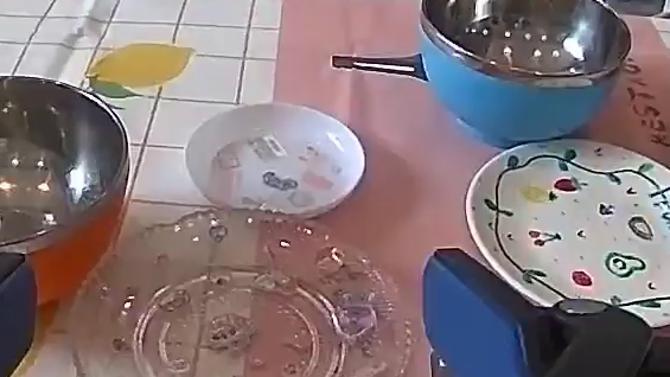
If the image were mistakenly rotated 180 degrees, which side of centre would the blue steel-lined bowl at (504, 85) land on, left or right?
Answer: left
If the blue steel-lined bowl at (504, 85) must end up exactly halfway across the photo, which way does it travel, right or left?
Answer: left
